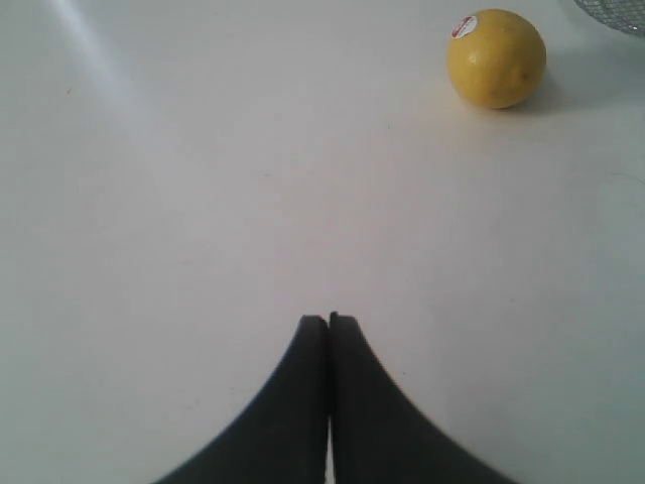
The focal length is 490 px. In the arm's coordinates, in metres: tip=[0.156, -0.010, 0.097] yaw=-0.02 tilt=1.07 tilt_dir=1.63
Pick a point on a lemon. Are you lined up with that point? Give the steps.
Lemon: at (496, 59)
Where the gripper would land if lowered straight down: (364, 471)
Gap right in the image ≈ 0.091 m
Gap up in the image ≈ 0.203 m
Image right, in the arm's axes = (cos(yaw), sin(yaw)) = (cos(-0.02), sin(-0.02)) = (1.000, -0.020)
Image up, in the arm's axes = (-sin(yaw), cos(yaw)) = (0.020, 1.000)
Move = gap right × image right + gap up × image up = 0.091 × (1.000, -0.020) + 0.203 × (0.020, 1.000) = (0.095, 0.201) m
New position = tip + move = (0.156, -0.010) + (0.095, 0.201) = (0.251, 0.191) m
Length of the move = √(0.095² + 0.201²) = 0.222 m
Lined up (within 0.02 m)? 0.222 ≥ 0.02, so no
